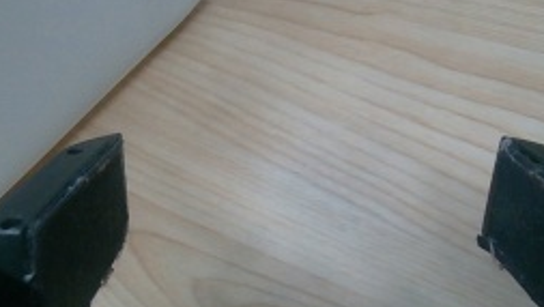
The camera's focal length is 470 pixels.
more remote of the point at <9, 159> and the point at <213, 61> = point at <213, 61>
straight-line distance the point at <59, 256> to the point at <213, 61> (metres) = 0.138
viewer distance to the point at <59, 256> (metres) = 0.070
the point at <125, 301> vs the point at <80, 290> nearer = point at <80, 290>
the point at <261, 284> depth (metres) = 0.133
